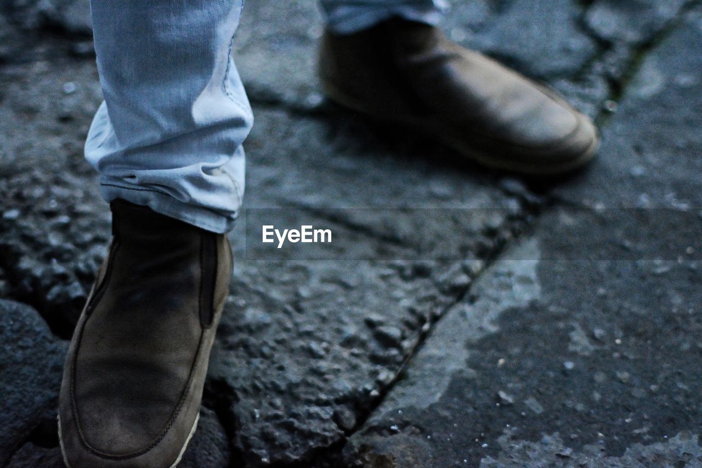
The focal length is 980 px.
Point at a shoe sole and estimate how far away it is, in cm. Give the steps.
Location: (464, 145)
Edges: (323, 90), (584, 164)
Size in the image = √((584 - 323)² + (164 - 90)²) = 271 px
True size ≈ 26.2 cm
Depth = focal length × true size / size in the image = 980 × 26.2 / 271 = 94.7 cm
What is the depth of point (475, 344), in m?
0.81
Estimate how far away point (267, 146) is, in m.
0.98
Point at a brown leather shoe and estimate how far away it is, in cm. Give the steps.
Location: (455, 98)
Edges: (322, 45), (594, 153)
Size in the image = √((594 - 322)² + (153 - 45)²) = 293 px
True size ≈ 27.8 cm
Depth = focal length × true size / size in the image = 980 × 27.8 / 293 = 93.0 cm
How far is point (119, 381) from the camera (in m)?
0.71
